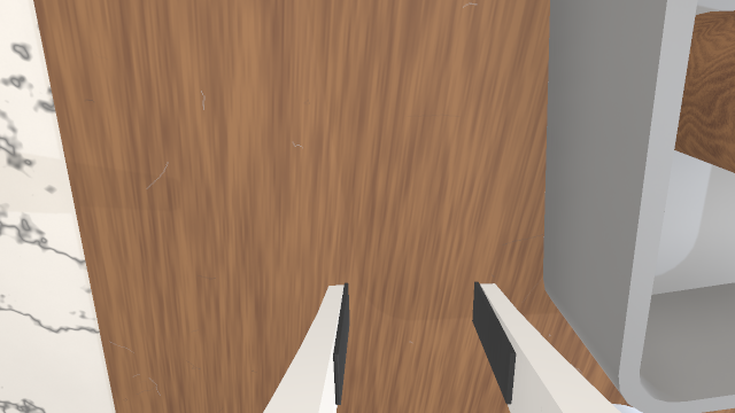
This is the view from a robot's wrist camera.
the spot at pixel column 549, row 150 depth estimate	186 millimetres.
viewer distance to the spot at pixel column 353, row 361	235 millimetres.
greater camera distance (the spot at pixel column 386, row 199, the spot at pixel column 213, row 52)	The spot at pixel column 386, row 199.
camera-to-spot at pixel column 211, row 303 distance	215 millimetres.
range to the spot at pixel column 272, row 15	162 millimetres.
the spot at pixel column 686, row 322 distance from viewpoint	200 millimetres.
